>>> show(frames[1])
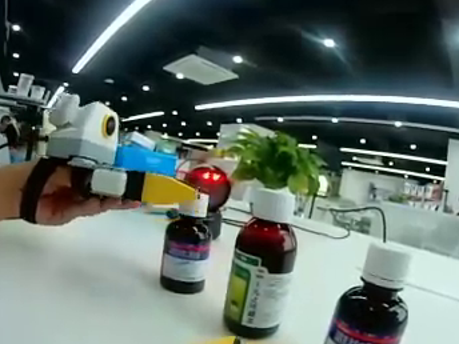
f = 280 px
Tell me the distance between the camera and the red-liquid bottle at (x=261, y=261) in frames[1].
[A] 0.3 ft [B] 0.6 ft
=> B
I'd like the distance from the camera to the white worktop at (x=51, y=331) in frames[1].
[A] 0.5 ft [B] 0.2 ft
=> A
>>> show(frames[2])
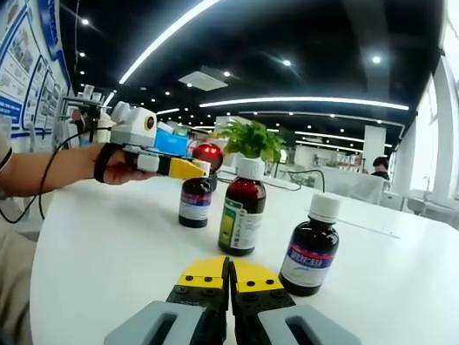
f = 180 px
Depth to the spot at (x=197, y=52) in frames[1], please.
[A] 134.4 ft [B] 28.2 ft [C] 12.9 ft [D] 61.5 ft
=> C
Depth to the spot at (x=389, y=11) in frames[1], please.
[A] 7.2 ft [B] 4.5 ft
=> A
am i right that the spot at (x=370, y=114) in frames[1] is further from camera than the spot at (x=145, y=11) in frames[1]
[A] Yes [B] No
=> A
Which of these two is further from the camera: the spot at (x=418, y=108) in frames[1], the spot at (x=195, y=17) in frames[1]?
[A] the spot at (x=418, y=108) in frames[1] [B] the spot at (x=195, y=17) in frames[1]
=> A
